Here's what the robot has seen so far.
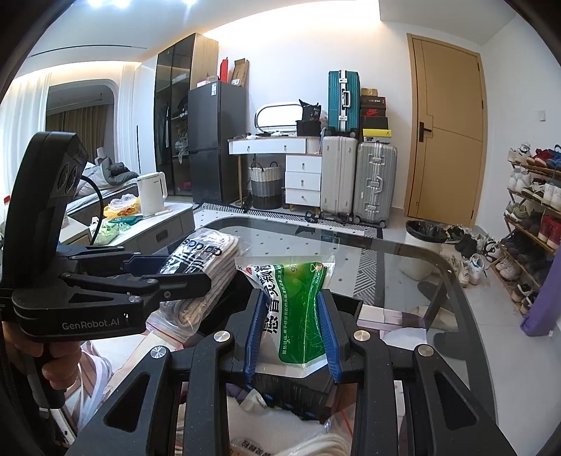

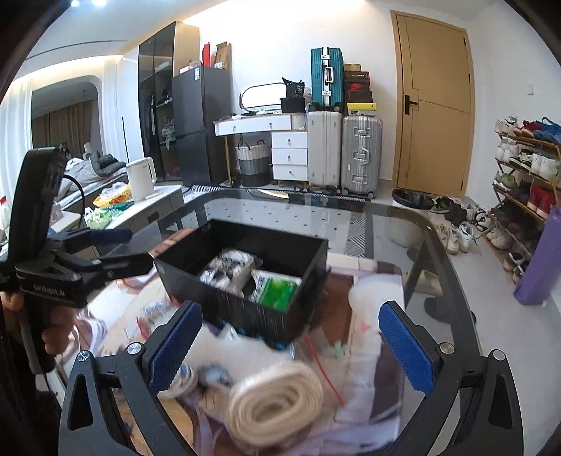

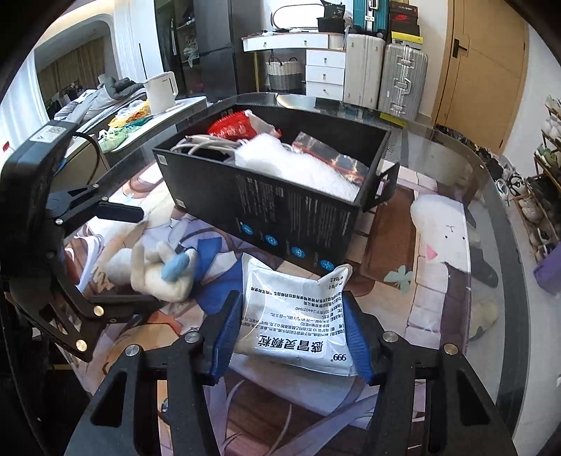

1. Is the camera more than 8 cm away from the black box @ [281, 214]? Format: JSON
{"result": true}
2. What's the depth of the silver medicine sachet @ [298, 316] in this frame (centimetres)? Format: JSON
{"result_cm": 11.5}
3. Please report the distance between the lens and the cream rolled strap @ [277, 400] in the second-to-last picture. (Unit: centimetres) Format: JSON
{"result_cm": 13.3}
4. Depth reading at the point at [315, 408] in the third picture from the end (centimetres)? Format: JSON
{"result_cm": 13.6}
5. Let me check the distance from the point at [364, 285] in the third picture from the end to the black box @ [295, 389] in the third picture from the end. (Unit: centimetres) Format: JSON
{"result_cm": 27.5}
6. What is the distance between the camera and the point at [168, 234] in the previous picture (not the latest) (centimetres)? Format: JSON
{"result_cm": 44.6}
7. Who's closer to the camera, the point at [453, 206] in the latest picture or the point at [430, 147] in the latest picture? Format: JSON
{"result": "point at [453, 206] in the latest picture"}
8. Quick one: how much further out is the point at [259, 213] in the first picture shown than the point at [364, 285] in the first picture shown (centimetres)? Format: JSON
{"result_cm": 172.9}
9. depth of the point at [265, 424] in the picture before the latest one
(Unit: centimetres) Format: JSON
{"result_cm": 11.8}
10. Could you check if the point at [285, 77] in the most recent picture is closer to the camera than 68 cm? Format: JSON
{"result": false}
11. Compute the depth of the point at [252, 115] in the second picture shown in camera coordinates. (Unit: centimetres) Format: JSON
{"result_cm": 179.8}
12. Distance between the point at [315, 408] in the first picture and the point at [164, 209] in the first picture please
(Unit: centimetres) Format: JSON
{"result_cm": 123.5}
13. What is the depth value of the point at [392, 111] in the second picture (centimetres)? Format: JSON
{"result_cm": 171.6}
